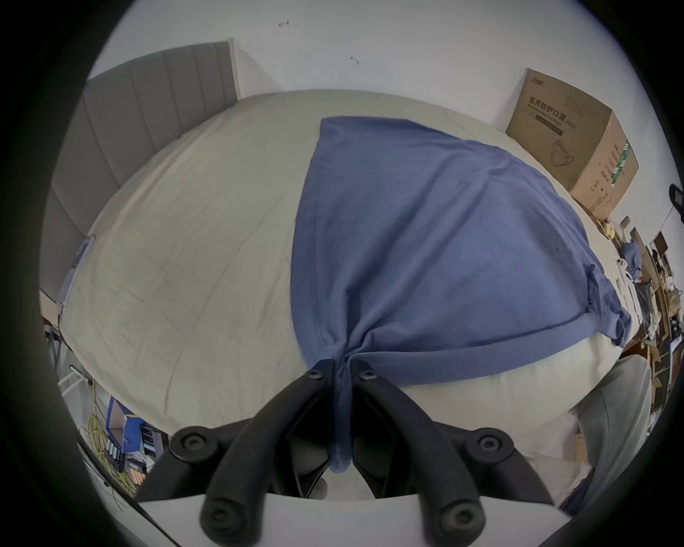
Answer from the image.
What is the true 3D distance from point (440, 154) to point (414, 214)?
20.2 centimeters
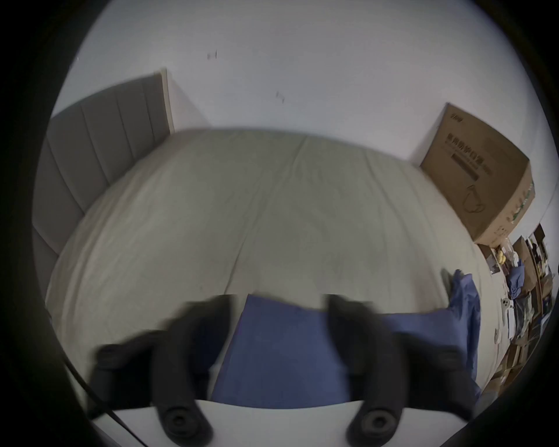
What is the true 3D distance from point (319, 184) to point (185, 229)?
33.3 centimeters
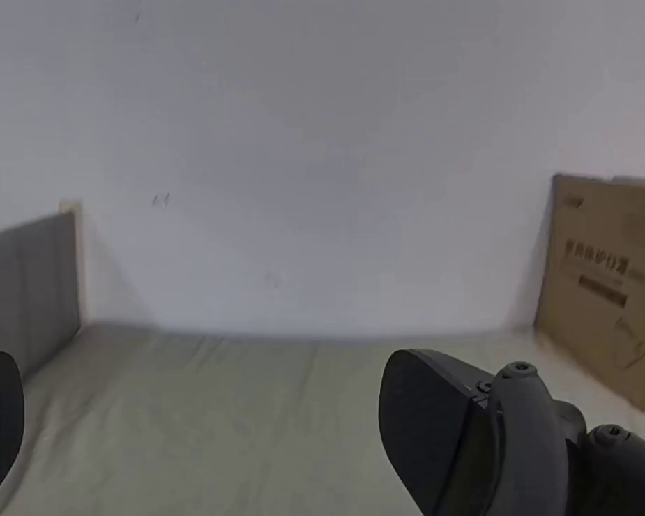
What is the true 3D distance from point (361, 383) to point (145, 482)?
55.4 centimeters
